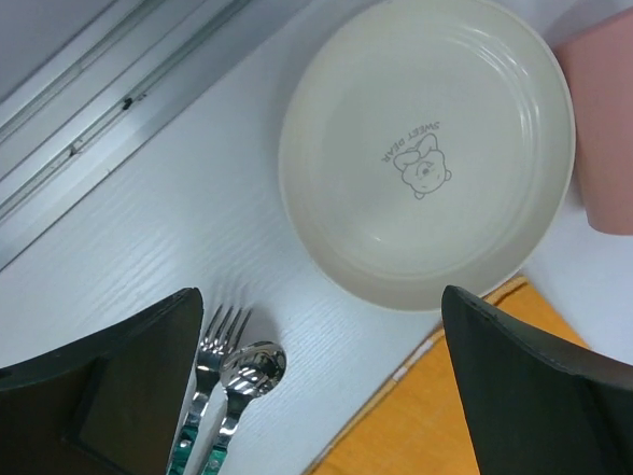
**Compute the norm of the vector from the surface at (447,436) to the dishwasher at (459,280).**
no dishwasher in this image

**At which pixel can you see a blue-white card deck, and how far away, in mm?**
not visible

